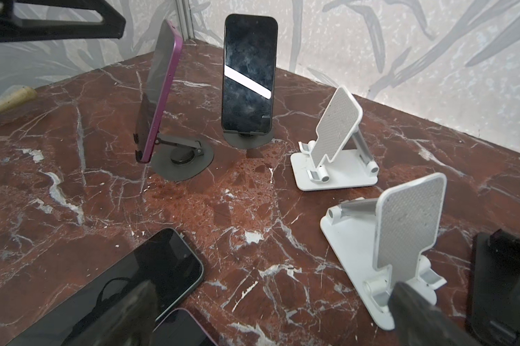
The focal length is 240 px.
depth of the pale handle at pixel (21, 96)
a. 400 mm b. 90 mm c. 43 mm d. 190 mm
a. 400 mm
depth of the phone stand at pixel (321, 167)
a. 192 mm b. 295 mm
b. 295 mm
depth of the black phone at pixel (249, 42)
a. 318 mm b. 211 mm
a. 318 mm
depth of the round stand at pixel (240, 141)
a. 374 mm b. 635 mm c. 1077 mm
a. 374 mm
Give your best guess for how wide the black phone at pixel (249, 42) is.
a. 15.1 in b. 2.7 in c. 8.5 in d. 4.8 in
b. 2.7 in
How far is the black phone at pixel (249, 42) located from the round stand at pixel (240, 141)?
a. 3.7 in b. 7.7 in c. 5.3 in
c. 5.3 in
